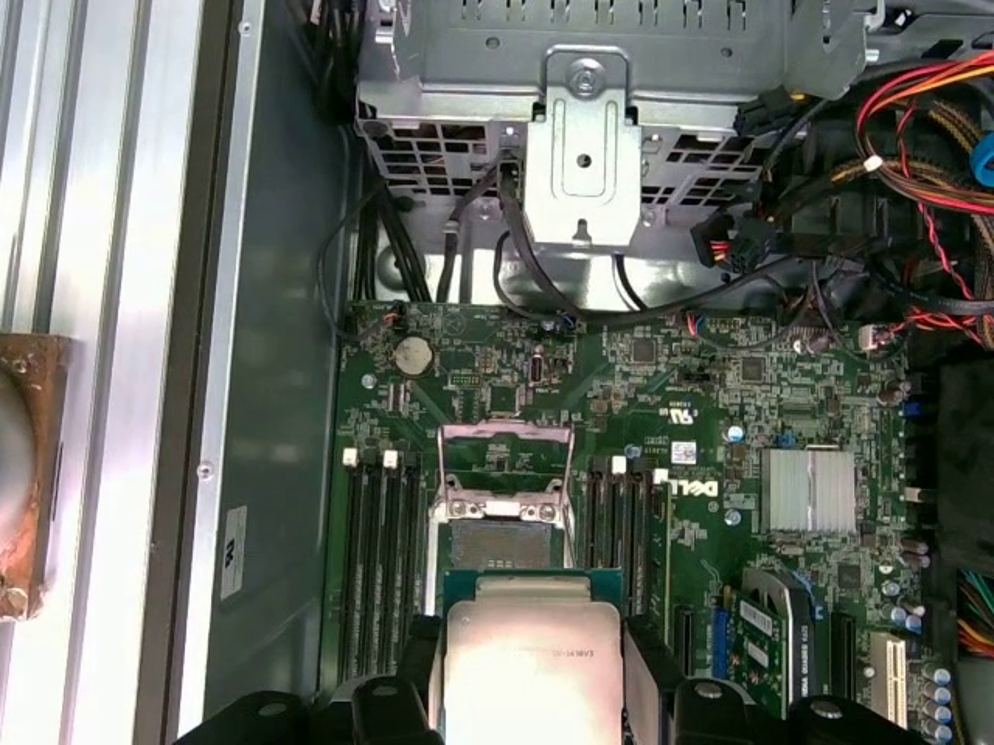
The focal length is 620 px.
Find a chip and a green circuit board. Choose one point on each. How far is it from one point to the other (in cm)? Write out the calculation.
Chip: pixel (643, 348), depth: about 33.1 cm
Green circuit board: pixel (691, 412), depth: about 32.7 cm
Difference in the image plane: about 4.2 cm
Depth difference = 33.1 - 32.7 = 0.4 cm
Straight-line distance = sqrt(difference in the image plane^2 + depth difference^2) = sqrt(4.2^2 + 0.4^2) = 4.2 cm
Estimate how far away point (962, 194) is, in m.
0.230
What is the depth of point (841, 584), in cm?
31.5
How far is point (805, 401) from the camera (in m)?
0.326
